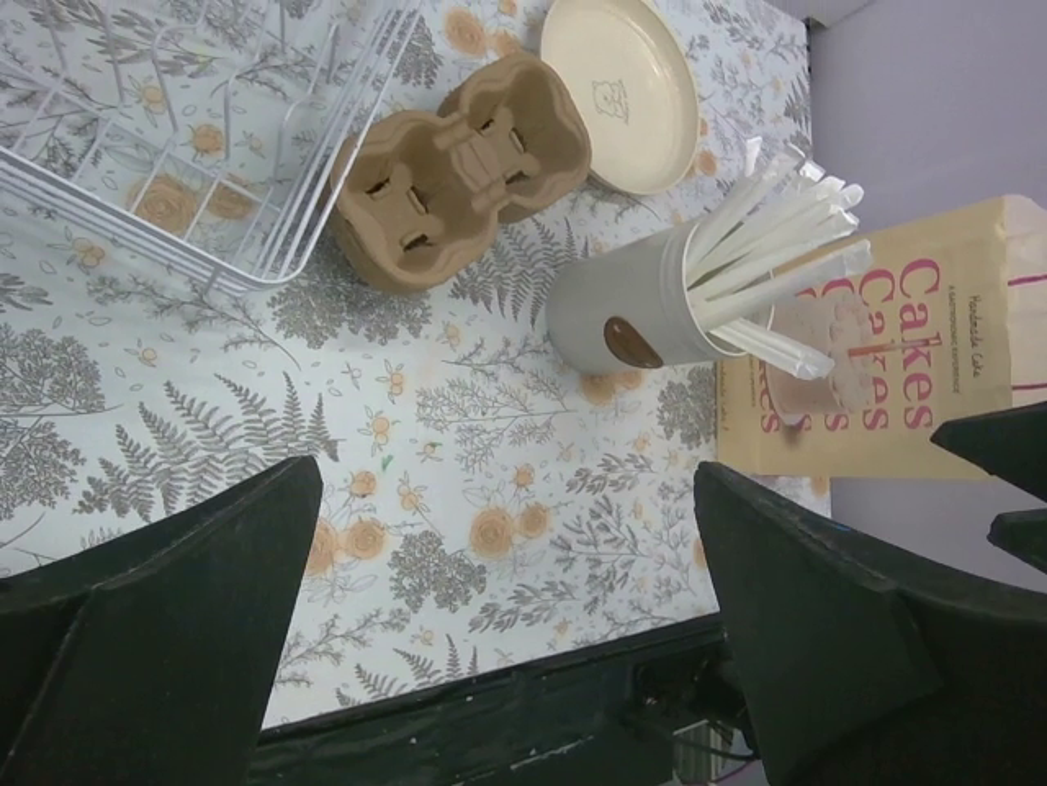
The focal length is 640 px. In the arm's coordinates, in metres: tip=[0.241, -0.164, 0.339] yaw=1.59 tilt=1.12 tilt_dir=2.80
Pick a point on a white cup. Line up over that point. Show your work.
White cup: at (619, 315)
Spot straight below the gripper: (216, 475)
Error right in the image ~ 0.256 m
Error up in the image ~ 0.123 m
Image right, in the arm's axes = (cos(yaw), sin(yaw)) = (cos(1.59), sin(1.59)) = (-0.019, 1.000)
Image up, in the arm's axes = (-sin(yaw), cos(yaw)) = (-1.000, -0.019)
Move = error right * image right + error up * image up = 0.256 * (-0.019, 1.000) + 0.123 * (-1.000, -0.019) = (-0.128, 0.254) m
New position = tip + move = (0.241, -0.164) + (-0.128, 0.254) = (0.113, 0.090) m
Distance to move = sqrt((-0.128)**2 + 0.254**2) = 0.284 m
Lined up before moving (within 0.02 m)? 0.284 >= 0.02, so no
